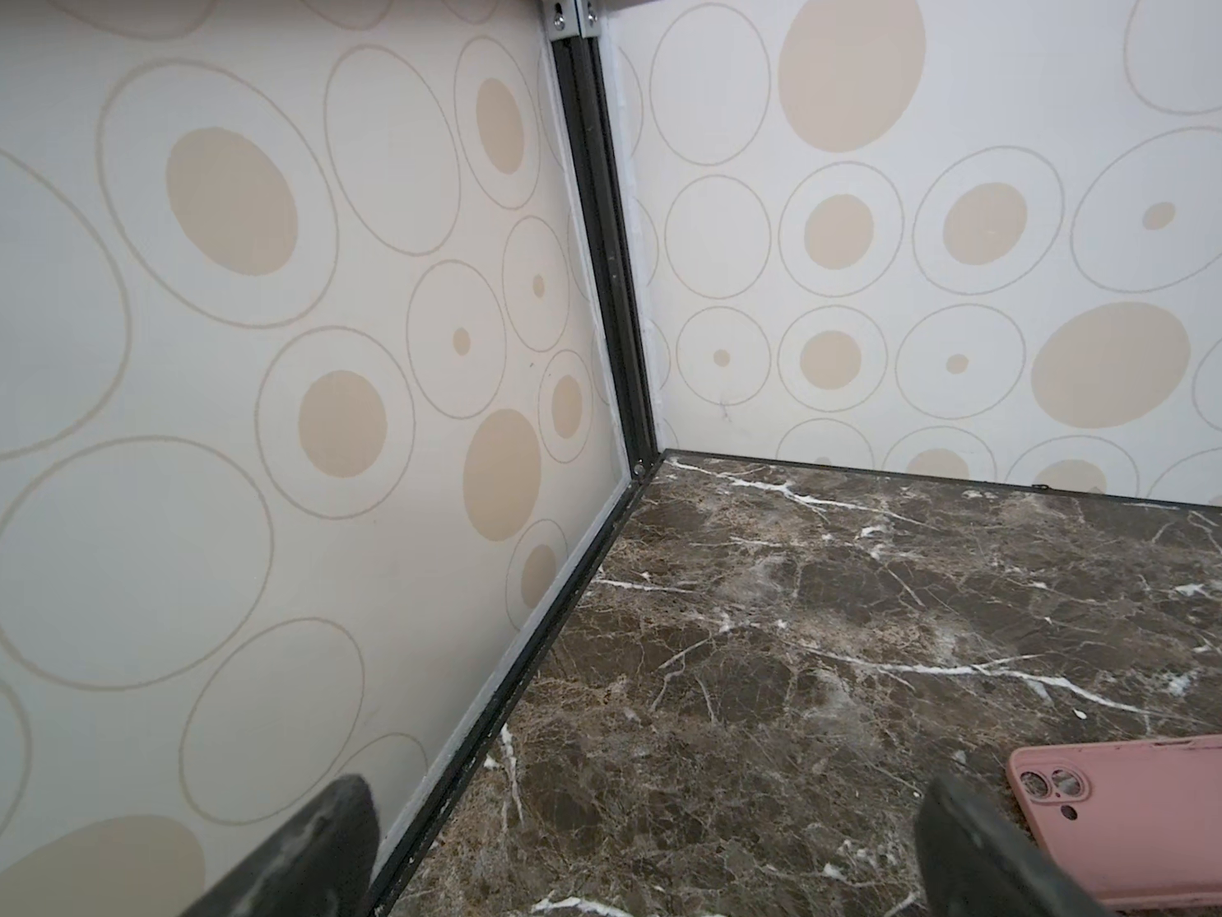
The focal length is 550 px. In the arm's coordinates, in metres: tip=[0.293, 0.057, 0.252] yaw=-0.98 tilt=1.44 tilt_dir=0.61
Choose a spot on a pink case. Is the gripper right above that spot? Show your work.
Pink case: pixel (1196, 825)
Spot straight below the gripper: below the image
Error right in the image ≈ 0.264 m
Error up in the image ≈ 0.095 m
Image right, in the arm's axes = (cos(yaw), sin(yaw)) = (cos(-0.98), sin(-0.98)) = (0.557, -0.830)
Image up, in the arm's axes = (-sin(yaw), cos(yaw)) = (0.830, 0.557)
Move = error right * image right + error up * image up = 0.264 * (0.557, -0.830) + 0.095 * (0.830, 0.557) = (0.226, -0.166) m
Goal = tip + move = (0.293, 0.057) + (0.226, -0.166) = (0.519, -0.109) m
Distance to move = sqrt(0.226^2 + (-0.166)^2) = 0.280 m
Lined up (within 0.02 m)? 0.280 >= 0.02, so no
